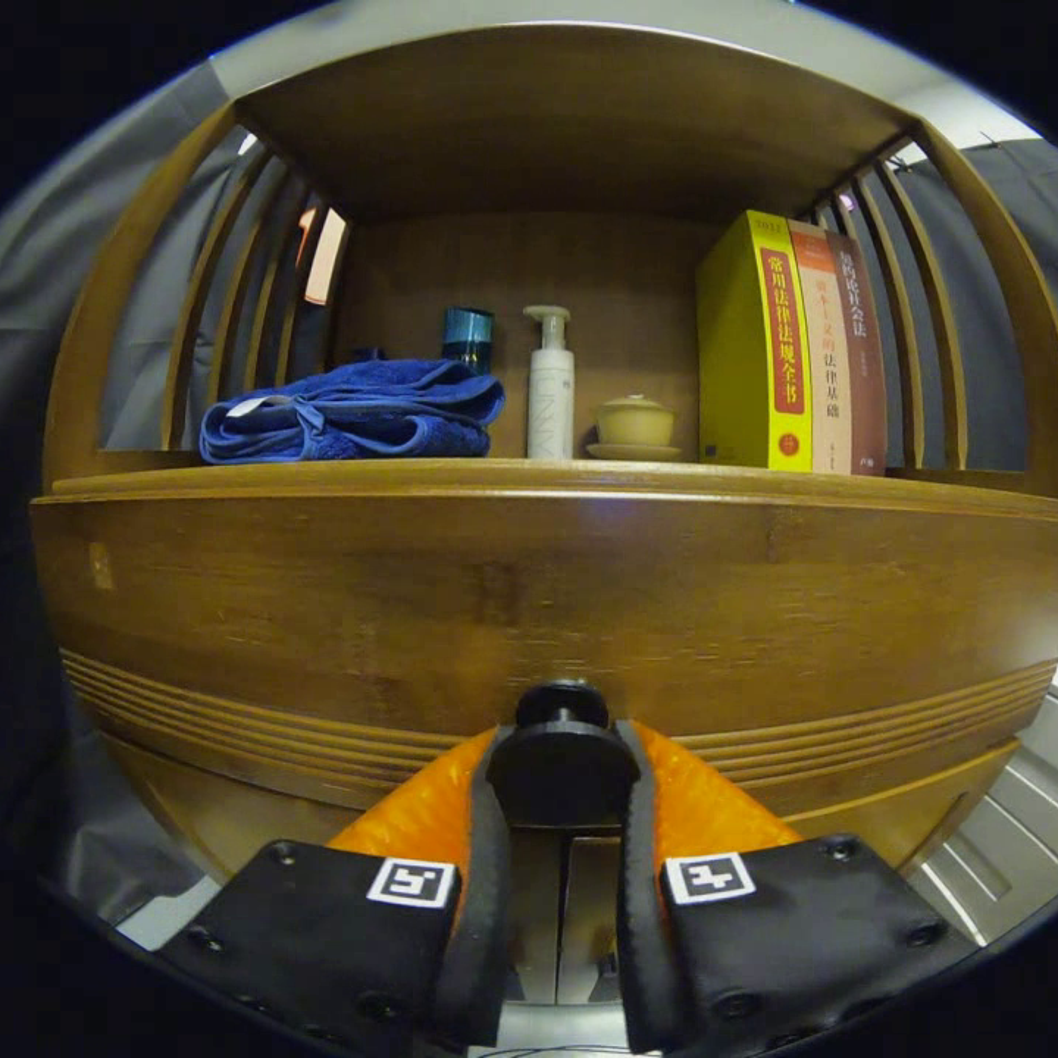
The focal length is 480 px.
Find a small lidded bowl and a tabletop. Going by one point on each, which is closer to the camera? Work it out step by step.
Small lidded bowl: pixel (634, 426), depth ~ 44.8 cm
Tabletop: pixel (554, 476), depth ~ 13.7 cm
Depths: 13.7 < 44.8
Closer to the camera: tabletop
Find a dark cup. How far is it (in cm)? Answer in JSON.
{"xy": [468, 335], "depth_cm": 46.4}
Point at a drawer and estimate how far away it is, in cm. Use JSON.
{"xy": [554, 616], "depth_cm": 14.3}
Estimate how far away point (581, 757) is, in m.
0.114
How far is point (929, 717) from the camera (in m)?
0.158
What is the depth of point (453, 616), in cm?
14.2
